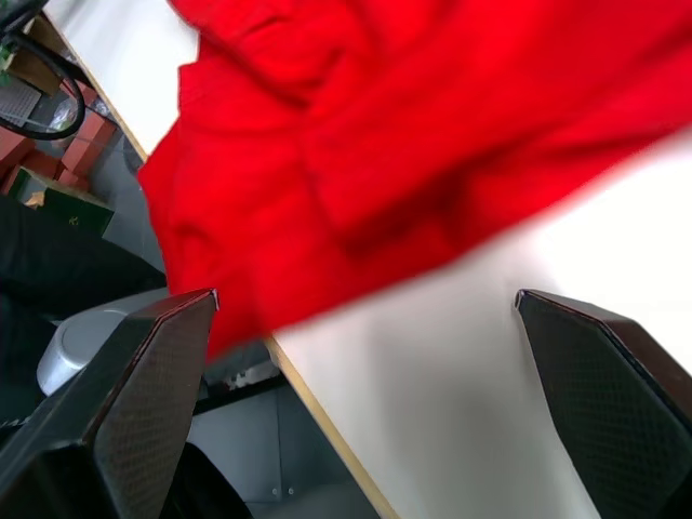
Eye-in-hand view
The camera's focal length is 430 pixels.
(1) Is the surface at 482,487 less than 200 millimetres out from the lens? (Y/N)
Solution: Y
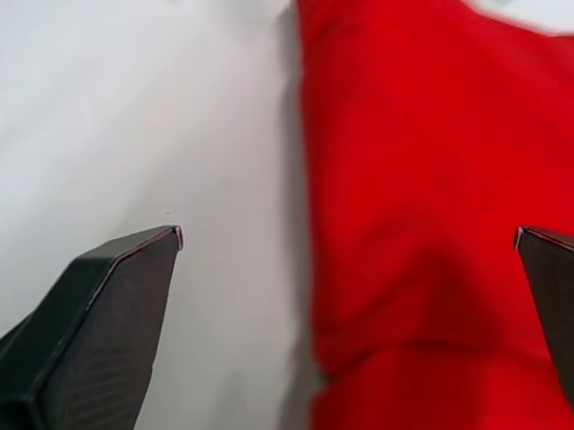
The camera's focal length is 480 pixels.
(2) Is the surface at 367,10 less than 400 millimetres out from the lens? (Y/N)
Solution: Y
